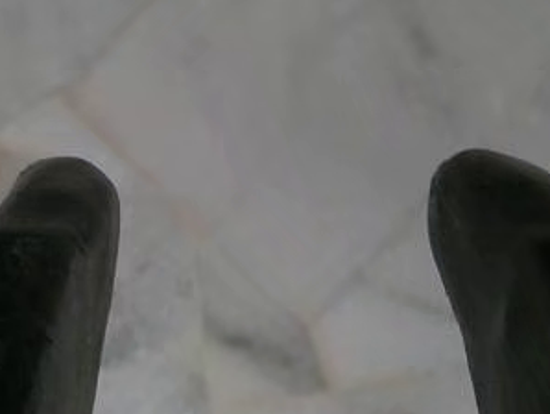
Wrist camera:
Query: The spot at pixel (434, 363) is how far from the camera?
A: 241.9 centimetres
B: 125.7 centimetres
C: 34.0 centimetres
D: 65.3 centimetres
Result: D
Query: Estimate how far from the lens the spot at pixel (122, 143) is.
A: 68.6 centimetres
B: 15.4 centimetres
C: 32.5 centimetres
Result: A
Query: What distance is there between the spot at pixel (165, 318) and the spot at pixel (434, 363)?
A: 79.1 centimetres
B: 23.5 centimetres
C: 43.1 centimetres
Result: B
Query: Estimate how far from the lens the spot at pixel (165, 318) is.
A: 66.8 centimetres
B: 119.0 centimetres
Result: A
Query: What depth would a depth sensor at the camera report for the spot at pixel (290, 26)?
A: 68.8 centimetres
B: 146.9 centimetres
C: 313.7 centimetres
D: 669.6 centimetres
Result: A
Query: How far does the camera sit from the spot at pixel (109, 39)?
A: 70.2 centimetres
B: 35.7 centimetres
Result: A
